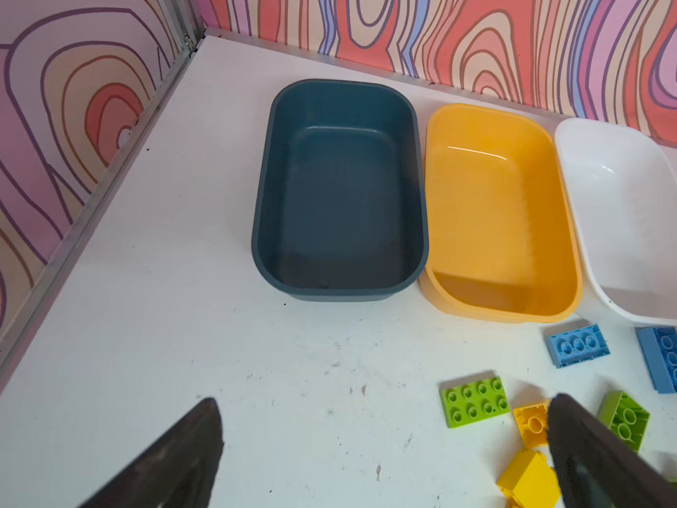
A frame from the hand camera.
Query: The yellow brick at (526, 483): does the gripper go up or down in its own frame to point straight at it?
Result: down
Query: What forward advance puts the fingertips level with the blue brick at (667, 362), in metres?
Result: approximately 0.194 m
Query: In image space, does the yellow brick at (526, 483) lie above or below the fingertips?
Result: below
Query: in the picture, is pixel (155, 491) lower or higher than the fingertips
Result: lower
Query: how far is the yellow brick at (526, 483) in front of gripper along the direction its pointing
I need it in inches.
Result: approximately 3.8 in
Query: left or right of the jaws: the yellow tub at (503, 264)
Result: right
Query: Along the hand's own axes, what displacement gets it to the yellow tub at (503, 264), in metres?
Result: right by 0.151 m, then down by 0.122 m, then forward by 0.272 m
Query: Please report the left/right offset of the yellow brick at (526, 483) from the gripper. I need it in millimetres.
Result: right by 126 mm
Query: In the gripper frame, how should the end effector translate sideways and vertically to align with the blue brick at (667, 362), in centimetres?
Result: right by 31.5 cm, then down by 19.2 cm
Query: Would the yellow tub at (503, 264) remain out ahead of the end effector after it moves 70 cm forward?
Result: no
